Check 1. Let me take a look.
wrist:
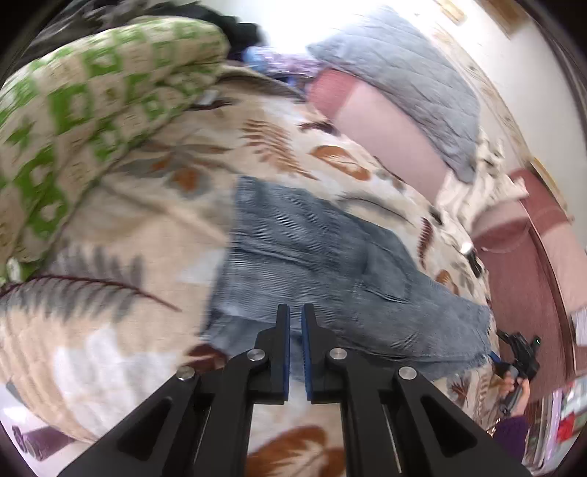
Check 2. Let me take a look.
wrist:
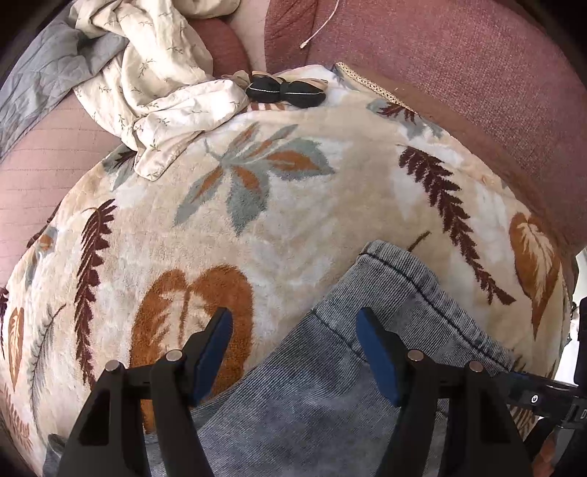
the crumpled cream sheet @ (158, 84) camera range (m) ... 0.217
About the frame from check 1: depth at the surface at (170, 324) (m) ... 0.152
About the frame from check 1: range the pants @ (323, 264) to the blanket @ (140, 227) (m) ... 0.166
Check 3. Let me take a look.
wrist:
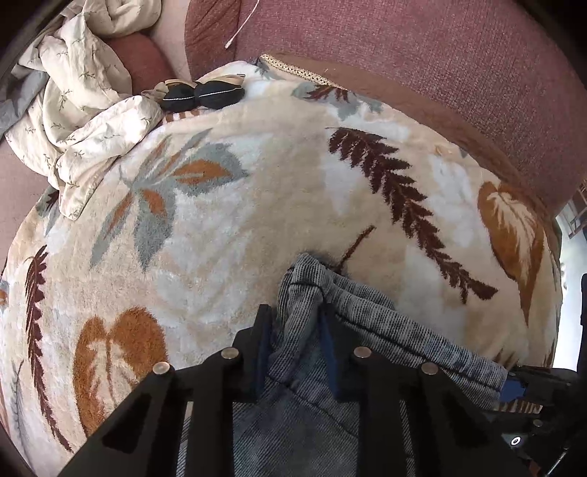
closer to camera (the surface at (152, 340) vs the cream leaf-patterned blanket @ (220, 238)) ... surface at (152, 340)
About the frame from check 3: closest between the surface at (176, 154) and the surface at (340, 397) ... surface at (340, 397)
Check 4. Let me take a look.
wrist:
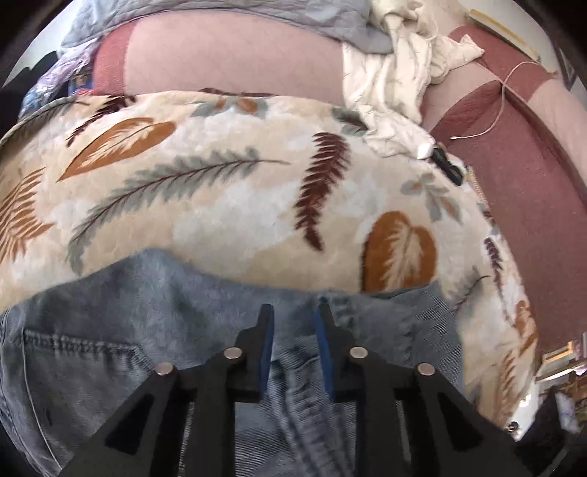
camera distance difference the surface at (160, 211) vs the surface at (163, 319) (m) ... 0.061
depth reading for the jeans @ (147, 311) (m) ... 0.120
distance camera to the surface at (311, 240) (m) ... 0.217
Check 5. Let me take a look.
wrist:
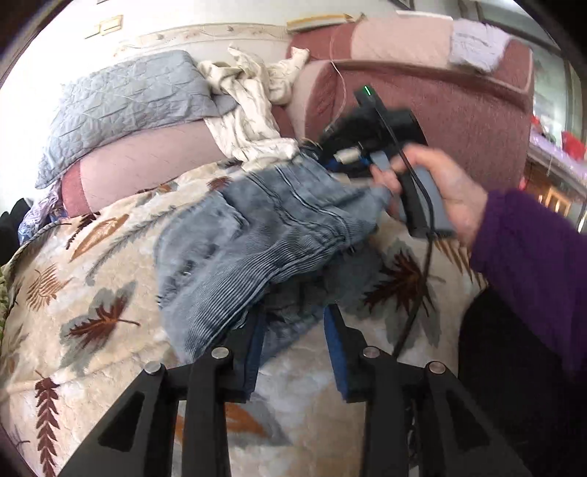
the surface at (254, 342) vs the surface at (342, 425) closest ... surface at (254, 342)
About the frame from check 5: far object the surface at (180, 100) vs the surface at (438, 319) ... surface at (180, 100)
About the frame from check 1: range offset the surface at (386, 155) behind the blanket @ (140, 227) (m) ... 0.406
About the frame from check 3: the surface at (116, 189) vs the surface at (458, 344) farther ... surface at (116, 189)
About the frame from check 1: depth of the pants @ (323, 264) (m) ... 0.171
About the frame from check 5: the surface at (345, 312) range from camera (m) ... 0.206
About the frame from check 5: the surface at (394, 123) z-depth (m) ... 0.168
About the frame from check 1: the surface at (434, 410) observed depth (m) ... 0.047
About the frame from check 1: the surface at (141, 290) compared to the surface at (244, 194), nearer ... surface at (141, 290)
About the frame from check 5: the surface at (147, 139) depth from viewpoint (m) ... 0.470
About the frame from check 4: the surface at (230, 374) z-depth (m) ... 0.067
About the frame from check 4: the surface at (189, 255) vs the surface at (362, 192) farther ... surface at (362, 192)
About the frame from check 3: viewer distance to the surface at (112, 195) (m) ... 0.171
